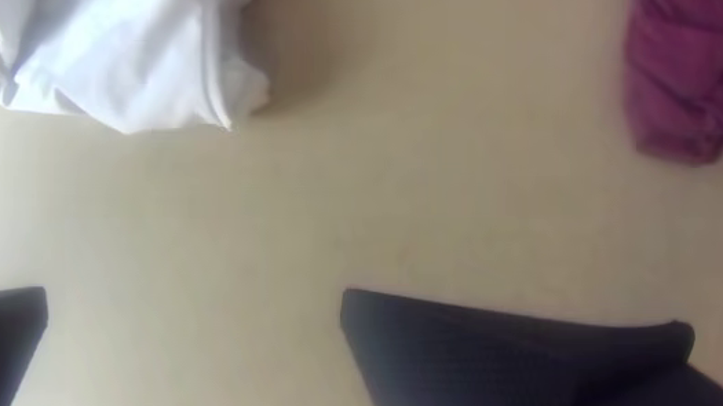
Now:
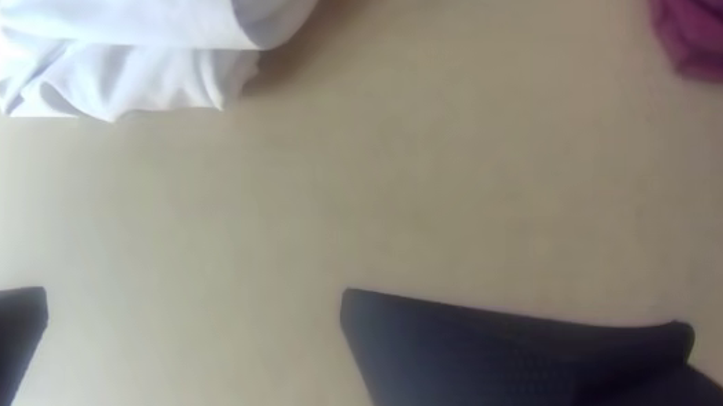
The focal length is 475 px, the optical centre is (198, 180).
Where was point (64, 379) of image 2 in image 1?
[60, 363]
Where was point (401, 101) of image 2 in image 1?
[389, 144]
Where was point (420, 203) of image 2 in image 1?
[396, 235]
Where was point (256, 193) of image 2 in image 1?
[253, 211]
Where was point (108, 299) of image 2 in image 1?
[107, 293]
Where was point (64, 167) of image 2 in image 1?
[69, 165]
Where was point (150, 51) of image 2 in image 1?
[168, 75]
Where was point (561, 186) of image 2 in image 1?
[519, 234]
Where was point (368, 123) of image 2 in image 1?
[357, 160]
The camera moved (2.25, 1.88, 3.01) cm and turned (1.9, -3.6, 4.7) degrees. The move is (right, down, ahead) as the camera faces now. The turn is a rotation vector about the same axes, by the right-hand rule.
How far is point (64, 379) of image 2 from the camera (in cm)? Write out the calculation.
Match in image 1: (60, 363)
Lens distortion: too large to triangulate
Depth by eye: about 30.8 cm
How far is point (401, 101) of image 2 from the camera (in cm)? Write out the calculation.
Match in image 1: (389, 144)
Lens distortion: too large to triangulate
Depth by eye: about 23.5 cm
